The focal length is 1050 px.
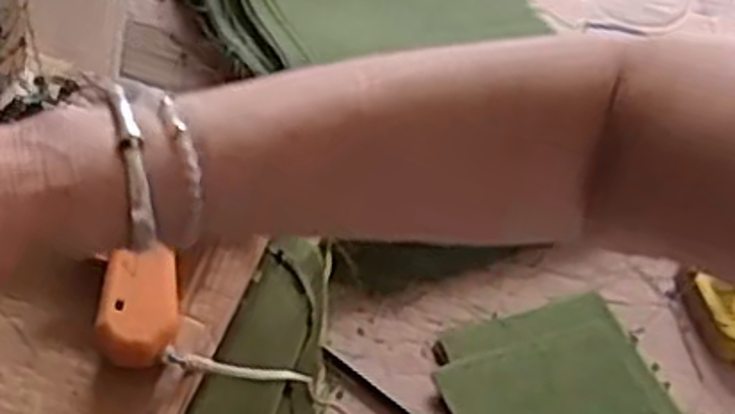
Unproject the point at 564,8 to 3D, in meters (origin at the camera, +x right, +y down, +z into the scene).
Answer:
(0.247, -0.253, 1.371)

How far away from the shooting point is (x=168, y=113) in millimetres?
350

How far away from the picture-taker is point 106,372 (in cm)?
60.9

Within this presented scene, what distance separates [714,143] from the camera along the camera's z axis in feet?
1.137

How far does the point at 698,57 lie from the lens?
0.378m

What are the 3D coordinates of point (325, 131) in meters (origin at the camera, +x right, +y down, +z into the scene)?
(-0.015, -0.026, 0.361)

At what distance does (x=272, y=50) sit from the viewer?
1185mm

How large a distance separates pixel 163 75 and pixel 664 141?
94.4cm

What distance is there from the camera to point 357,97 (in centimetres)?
36.4

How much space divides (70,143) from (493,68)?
15.0 cm

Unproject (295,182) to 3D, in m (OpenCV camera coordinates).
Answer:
(-0.025, -0.008, 0.365)

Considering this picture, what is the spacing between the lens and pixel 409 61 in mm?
381

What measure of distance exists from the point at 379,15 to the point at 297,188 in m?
0.886

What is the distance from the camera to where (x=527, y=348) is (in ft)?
3.358

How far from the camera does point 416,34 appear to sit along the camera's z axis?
122.9 cm
